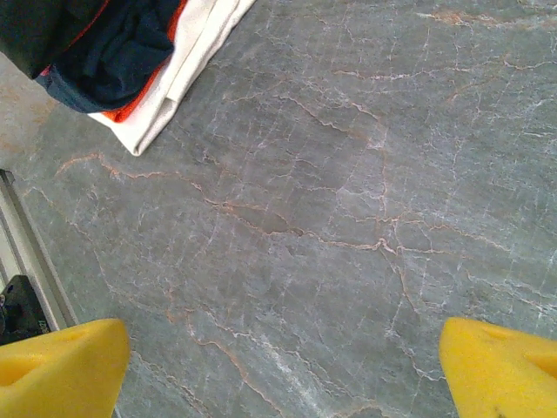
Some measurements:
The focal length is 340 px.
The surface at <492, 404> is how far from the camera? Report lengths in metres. It's roughly 0.07 m from the lens.
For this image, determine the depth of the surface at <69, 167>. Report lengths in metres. Around 0.40 m.
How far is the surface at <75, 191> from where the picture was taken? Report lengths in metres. Roughly 0.38 m.
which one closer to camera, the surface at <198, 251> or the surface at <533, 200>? Looks like the surface at <533, 200>.
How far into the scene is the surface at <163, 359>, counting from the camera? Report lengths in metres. About 0.27 m.
